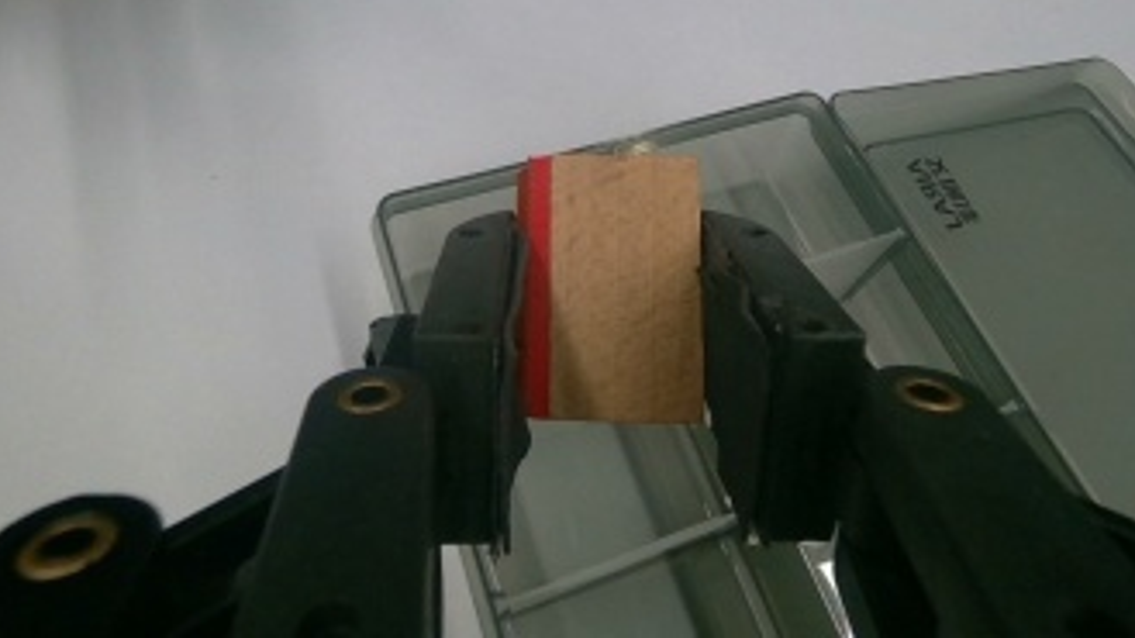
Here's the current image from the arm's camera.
If this image were shown on a transparent display and viewed from its front, is the lid at 1015,218 to the left or right of the wooden block at 608,205? Return JSON. Answer: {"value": "right"}
A cursor meant for the wooden block at 608,205 was placed on the lid at 1015,218 by mistake. Which direction, as seen in this photo, corrects it: left or right? Return JSON. Answer: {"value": "left"}
